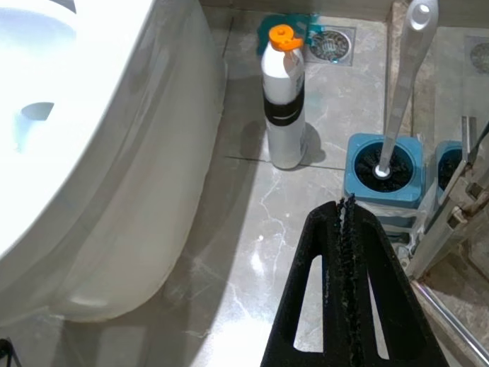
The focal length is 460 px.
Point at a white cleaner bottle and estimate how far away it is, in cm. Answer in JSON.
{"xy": [282, 59], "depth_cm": 60.2}
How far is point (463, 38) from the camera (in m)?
0.882
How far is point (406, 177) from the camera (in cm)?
61.3
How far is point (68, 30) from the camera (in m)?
0.504
